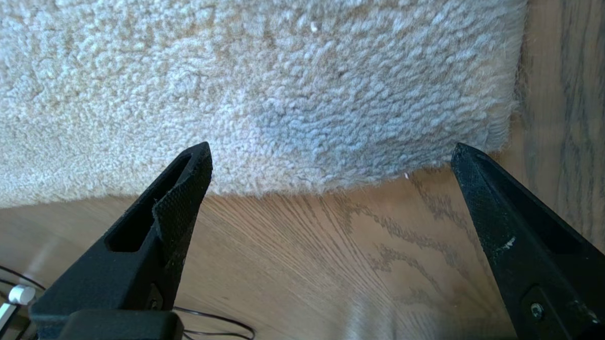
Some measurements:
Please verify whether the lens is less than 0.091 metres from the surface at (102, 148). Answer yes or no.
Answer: no
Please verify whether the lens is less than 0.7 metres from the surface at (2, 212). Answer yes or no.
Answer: yes
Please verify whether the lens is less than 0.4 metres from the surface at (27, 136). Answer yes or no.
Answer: yes
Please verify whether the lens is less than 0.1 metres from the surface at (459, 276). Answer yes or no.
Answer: no
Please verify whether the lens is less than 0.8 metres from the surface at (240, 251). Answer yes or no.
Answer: yes
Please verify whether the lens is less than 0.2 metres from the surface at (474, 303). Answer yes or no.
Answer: no
